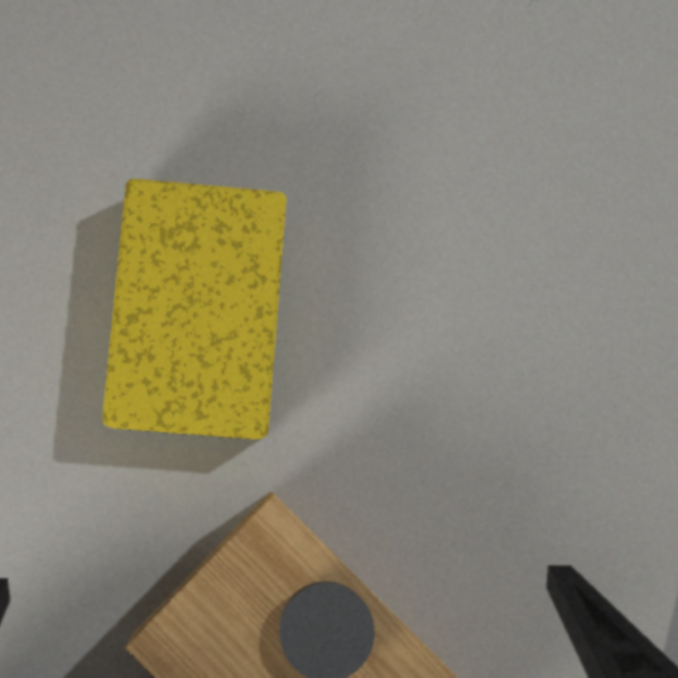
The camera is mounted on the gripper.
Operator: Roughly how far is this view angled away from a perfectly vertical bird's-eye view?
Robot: 10°
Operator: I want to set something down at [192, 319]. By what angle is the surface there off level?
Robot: 0°
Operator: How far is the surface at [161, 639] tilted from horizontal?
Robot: 0°
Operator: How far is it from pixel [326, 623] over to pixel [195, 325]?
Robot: 13.5cm
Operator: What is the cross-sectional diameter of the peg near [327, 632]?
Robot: 3.8cm
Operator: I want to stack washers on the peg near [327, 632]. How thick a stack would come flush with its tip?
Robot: 0.8cm
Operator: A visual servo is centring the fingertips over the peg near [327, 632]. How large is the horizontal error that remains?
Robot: 5.9cm
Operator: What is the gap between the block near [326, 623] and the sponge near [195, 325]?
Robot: 2.4cm
